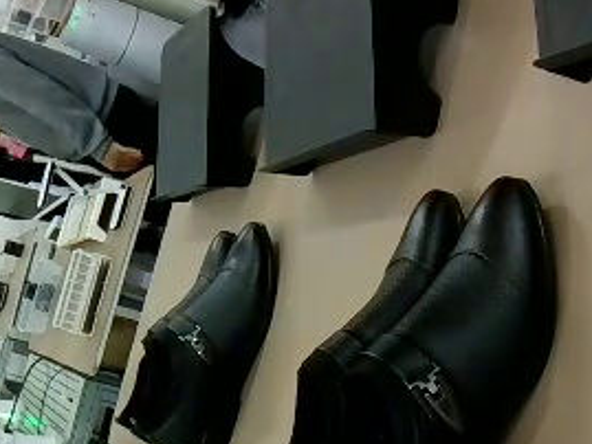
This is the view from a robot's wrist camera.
**camera to the surface at [522, 56] longer than camera to the surface at [397, 403]?**
Yes.

**Range to the surface at [505, 315]? Tell me briefly.**
Depth: 489 millimeters.

**What distance separates the surface at [273, 95] from the surface at [67, 370]? Tell me briefly.**
Roughly 1675 millimeters.

**the surface at [465, 326] further than 1000 millimeters from cam**
No.

**Distance of the surface at [273, 95] from camera < 500 millimeters?**
No.

**What depth does the camera see the surface at [67, 370] at? Tell me briefly.**
2264 millimeters.

**What's the depth to the surface at [45, 431]? Tell me briefly.**
Depth: 2191 millimeters.

